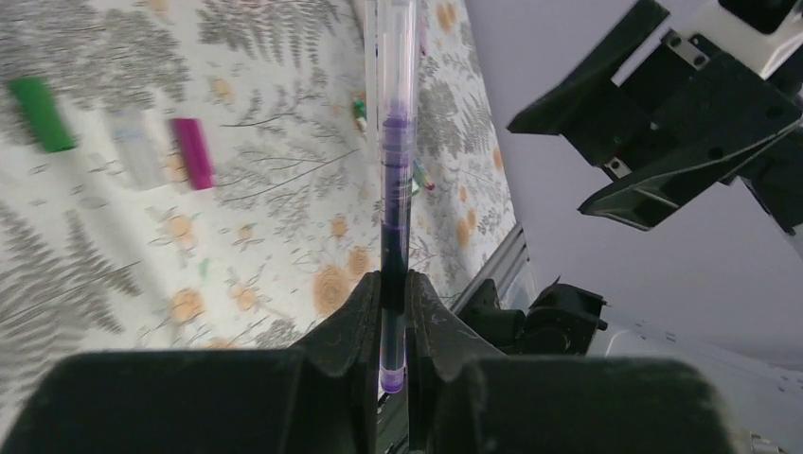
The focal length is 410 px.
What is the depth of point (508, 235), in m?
0.693
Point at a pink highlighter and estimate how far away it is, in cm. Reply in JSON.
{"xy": [187, 131], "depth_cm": 22.5}
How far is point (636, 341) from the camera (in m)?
0.395
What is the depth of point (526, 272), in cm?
75.2
